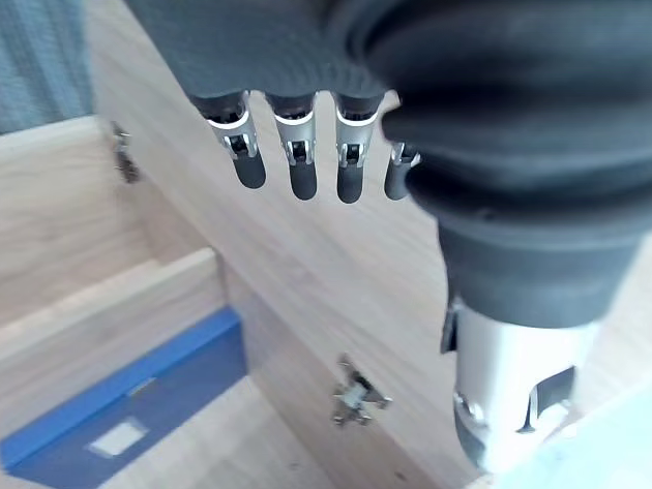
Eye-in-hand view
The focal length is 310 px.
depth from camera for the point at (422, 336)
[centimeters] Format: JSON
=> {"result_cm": 23.2}
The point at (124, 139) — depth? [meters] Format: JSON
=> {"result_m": 0.496}
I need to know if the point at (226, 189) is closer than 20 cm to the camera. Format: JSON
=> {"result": false}
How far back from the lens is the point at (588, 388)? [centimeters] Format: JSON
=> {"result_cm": 16.6}
